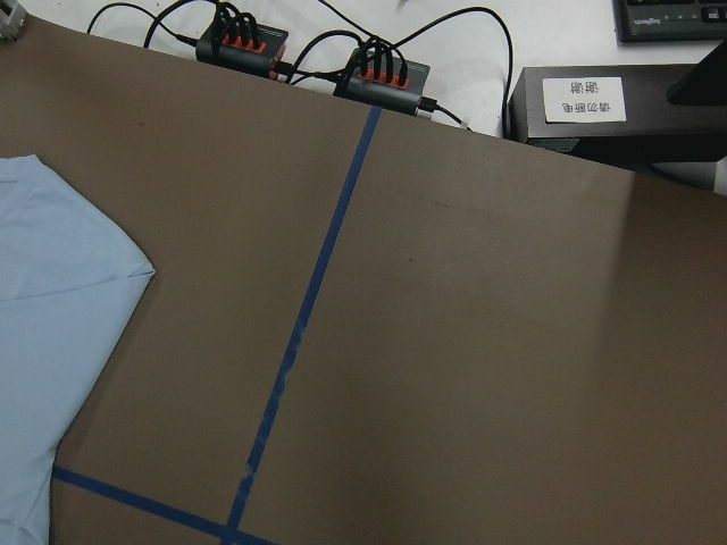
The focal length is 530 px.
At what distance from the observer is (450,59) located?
2.046 ft

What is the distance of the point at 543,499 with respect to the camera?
425 millimetres

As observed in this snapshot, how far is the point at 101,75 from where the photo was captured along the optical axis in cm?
52.6

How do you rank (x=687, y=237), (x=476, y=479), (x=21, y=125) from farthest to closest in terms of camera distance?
(x=21, y=125) > (x=687, y=237) > (x=476, y=479)

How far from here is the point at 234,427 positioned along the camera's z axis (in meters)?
0.448

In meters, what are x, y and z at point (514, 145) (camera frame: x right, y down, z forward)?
(0.139, -0.117, 0.490)

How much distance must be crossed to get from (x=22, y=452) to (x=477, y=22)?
0.654 metres

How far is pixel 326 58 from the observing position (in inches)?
24.82

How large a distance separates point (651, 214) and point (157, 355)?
45.9cm

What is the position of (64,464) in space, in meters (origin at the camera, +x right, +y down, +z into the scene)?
(-0.257, 0.166, 0.448)

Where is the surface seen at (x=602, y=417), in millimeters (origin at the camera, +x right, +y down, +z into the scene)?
(198, 122, 437)

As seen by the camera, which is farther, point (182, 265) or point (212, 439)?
point (182, 265)

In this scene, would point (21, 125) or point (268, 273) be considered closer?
point (268, 273)

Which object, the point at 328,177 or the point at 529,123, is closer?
the point at 328,177

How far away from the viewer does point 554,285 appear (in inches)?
18.18

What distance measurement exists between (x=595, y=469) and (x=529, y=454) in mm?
54

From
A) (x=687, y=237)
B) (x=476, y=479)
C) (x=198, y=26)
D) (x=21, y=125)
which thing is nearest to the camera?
(x=476, y=479)

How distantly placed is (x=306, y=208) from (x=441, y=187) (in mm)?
126

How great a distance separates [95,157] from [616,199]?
0.491 m

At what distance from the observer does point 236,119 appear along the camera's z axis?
1.670 ft

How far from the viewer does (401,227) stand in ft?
1.570

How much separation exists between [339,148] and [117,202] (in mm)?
216

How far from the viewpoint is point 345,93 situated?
23.03 inches
